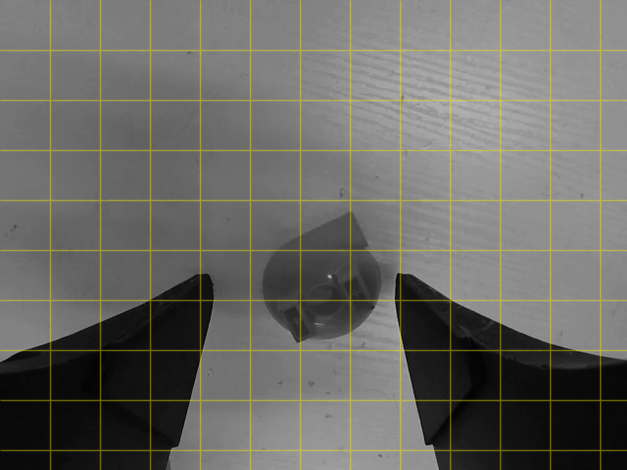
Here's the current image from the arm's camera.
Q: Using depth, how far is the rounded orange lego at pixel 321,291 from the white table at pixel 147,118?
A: roughly 87 mm
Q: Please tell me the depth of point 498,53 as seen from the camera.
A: Close to 133 mm.
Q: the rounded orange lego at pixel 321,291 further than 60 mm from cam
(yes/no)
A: yes
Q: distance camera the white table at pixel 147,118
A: It's about 131 mm away.
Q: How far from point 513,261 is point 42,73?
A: approx 186 mm
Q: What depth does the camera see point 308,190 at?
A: It's about 143 mm away.
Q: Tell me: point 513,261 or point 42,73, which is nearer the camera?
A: Point 42,73 is closer to the camera.
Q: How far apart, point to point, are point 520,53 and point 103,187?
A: Approximately 156 mm.
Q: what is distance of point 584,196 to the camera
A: It's 151 mm away.
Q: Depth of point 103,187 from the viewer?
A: Around 137 mm.
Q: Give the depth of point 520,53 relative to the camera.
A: 134 mm from the camera.
